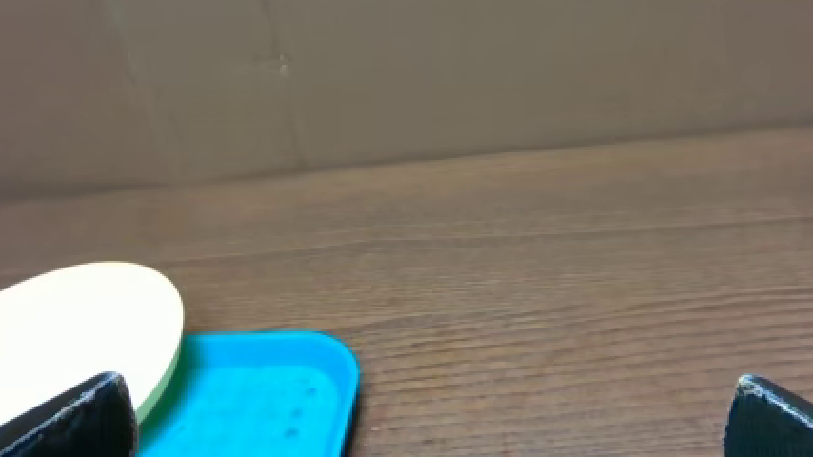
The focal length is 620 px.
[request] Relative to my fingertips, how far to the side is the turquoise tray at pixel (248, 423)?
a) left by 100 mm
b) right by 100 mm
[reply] a) left by 100 mm
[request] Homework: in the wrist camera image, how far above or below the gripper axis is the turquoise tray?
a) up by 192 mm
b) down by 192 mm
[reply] b) down by 192 mm
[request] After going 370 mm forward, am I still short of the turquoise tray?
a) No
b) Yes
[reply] a) No
